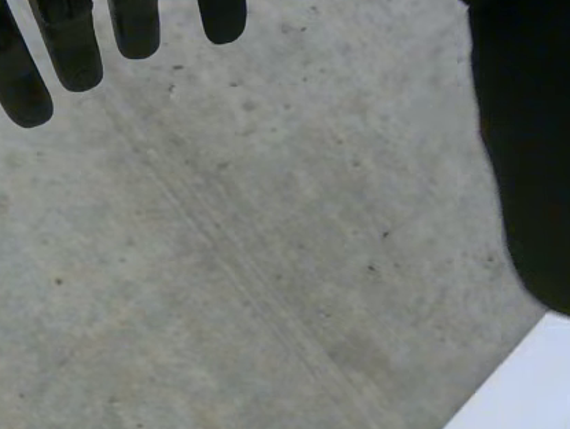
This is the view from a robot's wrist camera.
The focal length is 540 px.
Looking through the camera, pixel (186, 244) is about 48 cm away.
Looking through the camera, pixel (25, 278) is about 43 cm away.
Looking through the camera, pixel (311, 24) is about 60 cm away.
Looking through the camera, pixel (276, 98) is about 56 cm away.
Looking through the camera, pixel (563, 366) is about 46 cm away.
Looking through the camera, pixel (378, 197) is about 56 cm away.
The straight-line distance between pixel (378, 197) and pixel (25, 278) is 34 cm.
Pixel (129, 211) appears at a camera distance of 48 cm.
